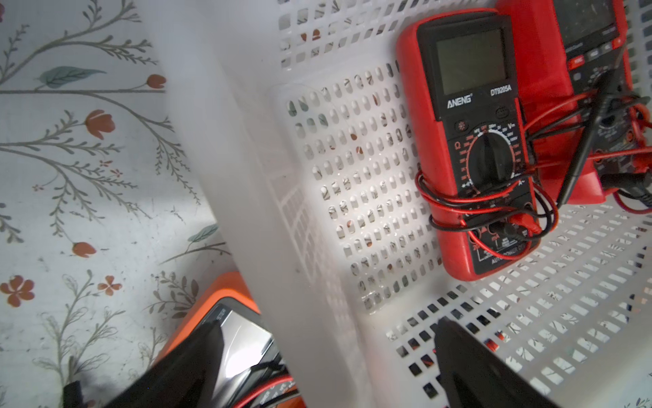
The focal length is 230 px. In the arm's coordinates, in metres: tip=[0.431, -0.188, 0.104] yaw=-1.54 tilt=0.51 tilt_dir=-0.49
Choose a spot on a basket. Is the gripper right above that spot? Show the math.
Basket: pixel (288, 108)
Spot straight below the gripper: (325, 333)
Error right in the image: about -0.004 m
Error up in the image: about 0.114 m
Image right, in the arm's axes = (cos(yaw), sin(yaw)) = (cos(-1.54), sin(-1.54)) = (0.031, -1.000)
Image up, in the arm's axes = (-sin(yaw), cos(yaw)) = (1.000, 0.031)
Move = error right * image right + error up * image up = -0.004 * (0.031, -1.000) + 0.114 * (1.000, 0.031) = (0.114, 0.008) m
New position = tip + move = (0.431, -0.188) + (0.114, 0.008) = (0.545, -0.180) m
Distance to move = sqrt(0.114^2 + 0.008^2) = 0.114 m
Lined up (within 0.02 m)? 0.114 >= 0.02, so no
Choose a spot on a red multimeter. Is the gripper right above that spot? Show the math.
Red multimeter: pixel (453, 50)
Spot straight below the gripper: (325, 333)
Error right in the image: about 0.105 m
Error up in the image: about 0.147 m
Image right, in the arm's axes = (cos(yaw), sin(yaw)) = (cos(-1.54), sin(-1.54)) = (0.031, -1.000)
Image up, in the arm's axes = (-sin(yaw), cos(yaw)) = (1.000, 0.031)
Move = error right * image right + error up * image up = 0.105 * (0.031, -1.000) + 0.147 * (1.000, 0.031) = (0.150, -0.100) m
New position = tip + move = (0.431, -0.188) + (0.150, -0.100) = (0.581, -0.288) m
Distance to move = sqrt(0.150^2 + (-0.100)^2) = 0.180 m
Lined up (within 0.02 m)? 0.180 >= 0.02, so no
